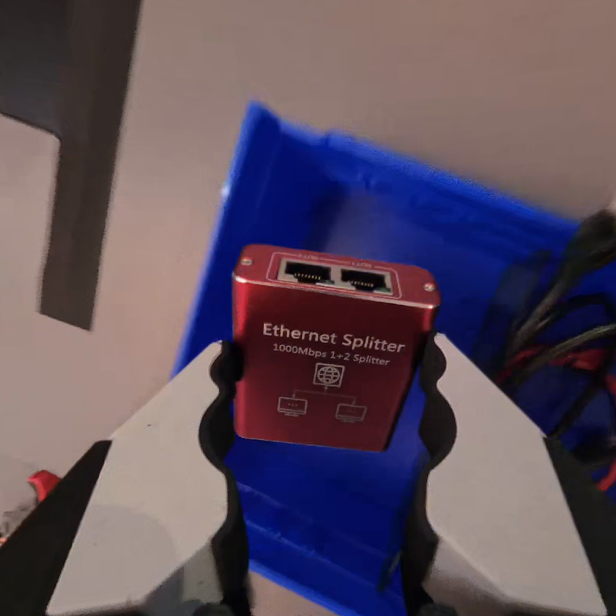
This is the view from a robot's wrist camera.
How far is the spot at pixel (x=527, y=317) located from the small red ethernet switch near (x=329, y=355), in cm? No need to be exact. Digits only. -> 9
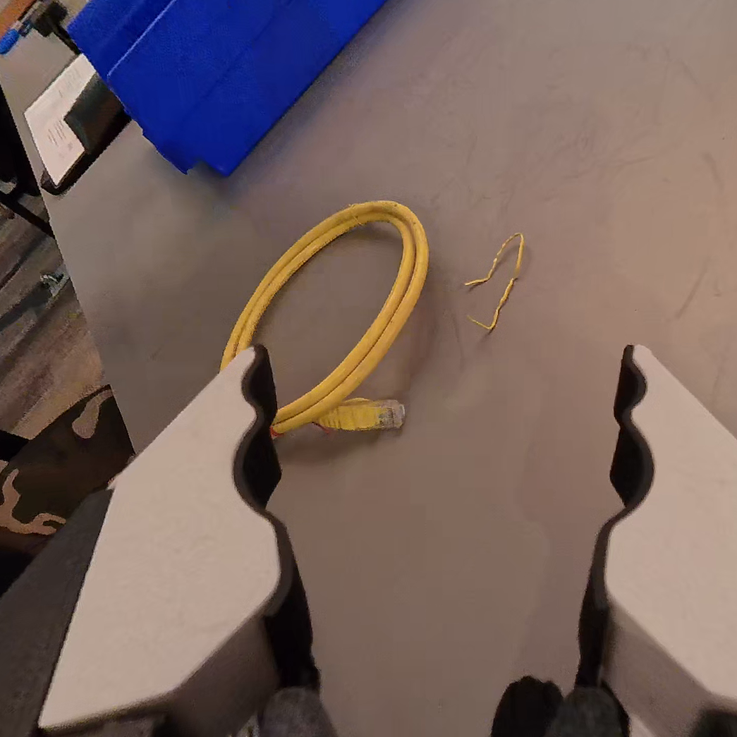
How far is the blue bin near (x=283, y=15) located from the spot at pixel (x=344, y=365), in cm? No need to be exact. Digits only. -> 31
